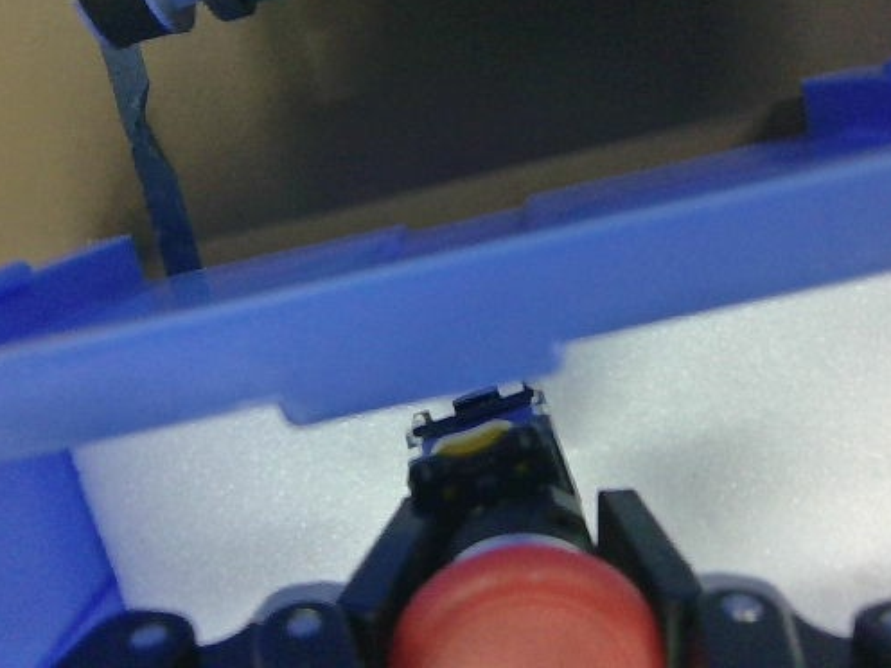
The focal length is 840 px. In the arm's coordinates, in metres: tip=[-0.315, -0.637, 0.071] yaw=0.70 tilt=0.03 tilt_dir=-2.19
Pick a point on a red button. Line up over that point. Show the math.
Red button: pixel (525, 606)
Where the gripper would land: (506, 416)
Offset right in the image ≈ -0.001 m
Offset up in the image ≈ 0.015 m, ignoring height (the point only appears below the landing spot because of the viewpoint)
Image right, in the arm's axes = (cos(yaw), sin(yaw)) = (cos(0.70), sin(0.70)) = (0.765, 0.644)
Image up, in the arm's axes = (-sin(yaw), cos(yaw)) = (-0.644, 0.765)
Move = offset right × image right + offset up × image up = -0.001 × (0.765, 0.644) + 0.015 × (-0.644, 0.765) = (-0.010, 0.011) m
Goal = tip + move = (-0.315, -0.637) + (-0.010, 0.011) = (-0.325, -0.626) m
Distance to move = √((-0.010)² + 0.011²) = 0.015 m
Lined up already (within 0.02 m)? 0.015 < 0.02, so yes
